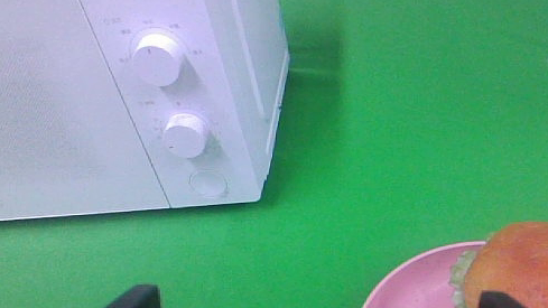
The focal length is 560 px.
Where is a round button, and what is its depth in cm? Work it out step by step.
Pixel: (158, 55)
Endpoints: (146, 82), (169, 37)
Span in the image = sqrt((169 - 146)^2 + (82 - 37)^2) = 51 px
Physical span: about 4.0 cm
Depth = focal length * physical span / span in the image = 560 * 4.0 / 51 = 43.9 cm
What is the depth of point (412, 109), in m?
0.649
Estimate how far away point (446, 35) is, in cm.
76.2
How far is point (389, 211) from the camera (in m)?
0.534
